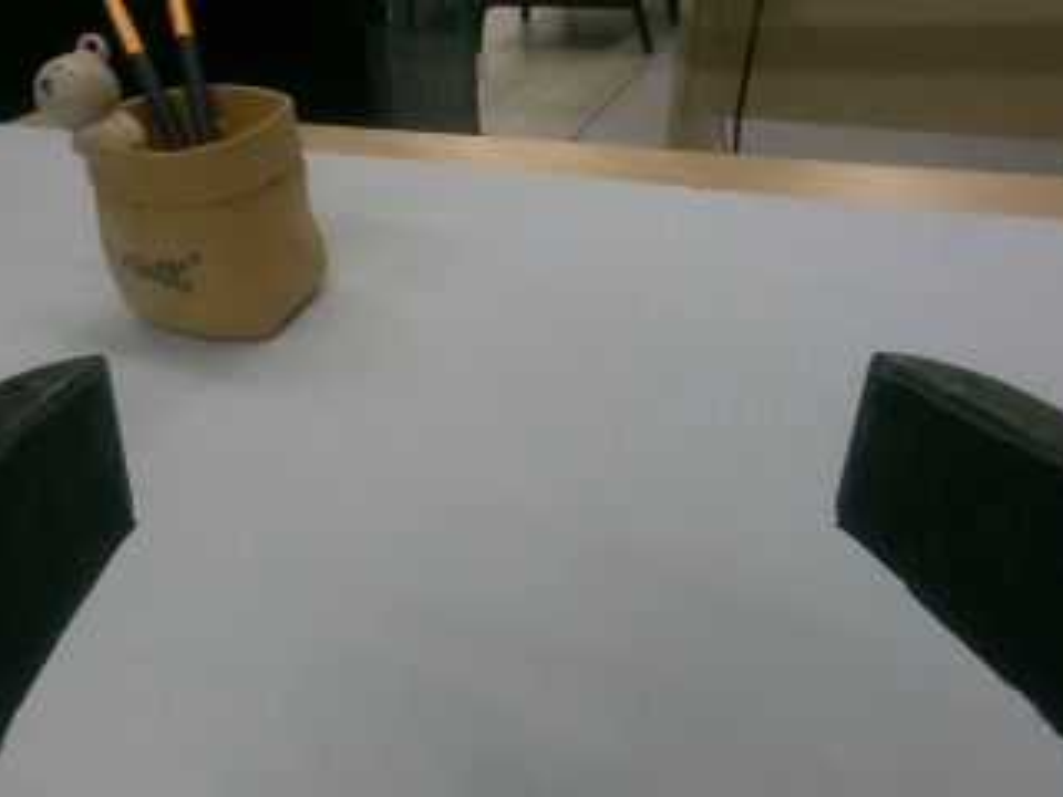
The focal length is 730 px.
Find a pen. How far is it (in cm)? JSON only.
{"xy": [161, 107], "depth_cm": 27.4}
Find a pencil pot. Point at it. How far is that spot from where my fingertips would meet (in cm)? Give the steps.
Where the fingertips would meet: pixel (488, 440), depth ≈ 11.2 cm
Pencil pot: pixel (210, 234), depth ≈ 25.2 cm
Forward = object depth - fingertip depth = 25.2 - 11.2 = 14.0 cm
Right of the fingertips ≈ -8.5 cm
Down from the fingertips ≈ -6.4 cm
Straight-line distance = √(forward² + right² + down²) = √(14.0² + (-8.5)² + (-6.4)²) = 17.6 cm
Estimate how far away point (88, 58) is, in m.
0.239
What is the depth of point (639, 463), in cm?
20.9
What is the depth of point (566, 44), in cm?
329.9
